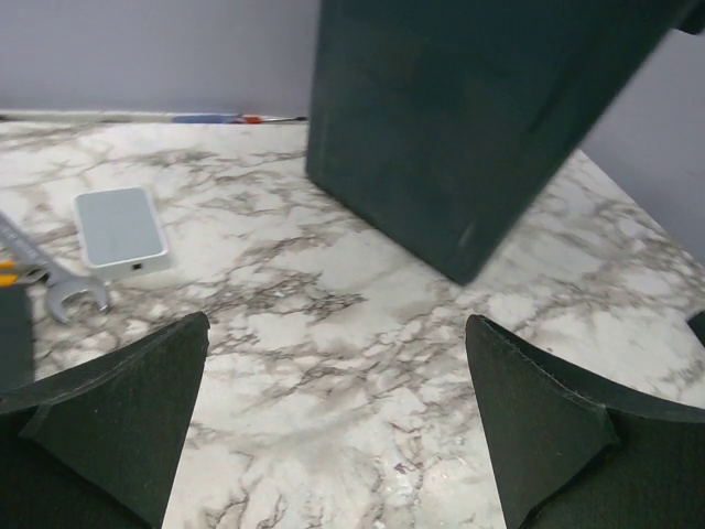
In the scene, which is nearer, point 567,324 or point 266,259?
point 266,259

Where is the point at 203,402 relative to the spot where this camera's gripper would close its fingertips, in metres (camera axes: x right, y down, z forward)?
(-0.116, 0.088, 0.197)

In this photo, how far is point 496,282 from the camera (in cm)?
52.0

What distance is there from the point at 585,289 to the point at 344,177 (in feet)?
1.109

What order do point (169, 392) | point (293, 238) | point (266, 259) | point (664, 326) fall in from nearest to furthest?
point (169, 392), point (266, 259), point (293, 238), point (664, 326)

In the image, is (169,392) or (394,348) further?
(394,348)

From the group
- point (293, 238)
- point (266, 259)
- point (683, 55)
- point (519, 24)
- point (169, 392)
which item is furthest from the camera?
point (683, 55)

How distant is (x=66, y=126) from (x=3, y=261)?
22.4 cm

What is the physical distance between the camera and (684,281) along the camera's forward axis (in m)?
0.613

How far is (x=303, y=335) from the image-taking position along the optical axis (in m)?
0.410

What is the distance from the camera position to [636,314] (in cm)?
54.1

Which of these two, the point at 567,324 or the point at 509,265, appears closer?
the point at 567,324

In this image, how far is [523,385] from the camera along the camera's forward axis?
0.100 meters

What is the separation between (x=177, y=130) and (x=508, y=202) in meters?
0.431

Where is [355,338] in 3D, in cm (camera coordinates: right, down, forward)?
(-0.1, 6.7, 42.0)

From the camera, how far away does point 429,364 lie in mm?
421

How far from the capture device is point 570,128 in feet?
1.084

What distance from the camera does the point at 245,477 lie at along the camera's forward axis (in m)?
0.318

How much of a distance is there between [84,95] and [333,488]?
555 millimetres

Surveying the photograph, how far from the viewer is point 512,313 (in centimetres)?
49.3

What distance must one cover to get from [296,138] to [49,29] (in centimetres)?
30.7

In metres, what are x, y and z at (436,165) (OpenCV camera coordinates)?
(0.078, -0.101, 0.418)

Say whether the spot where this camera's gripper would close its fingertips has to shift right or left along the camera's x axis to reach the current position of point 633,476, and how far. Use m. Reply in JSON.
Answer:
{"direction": "right", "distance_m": 0.046}

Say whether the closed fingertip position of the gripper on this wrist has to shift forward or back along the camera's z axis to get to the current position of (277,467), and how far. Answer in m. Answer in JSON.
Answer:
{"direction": "forward", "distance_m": 0.178}

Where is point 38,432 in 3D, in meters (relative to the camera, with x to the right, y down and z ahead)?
(-0.052, 0.026, 0.069)

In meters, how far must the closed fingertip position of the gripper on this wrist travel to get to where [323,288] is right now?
0.304
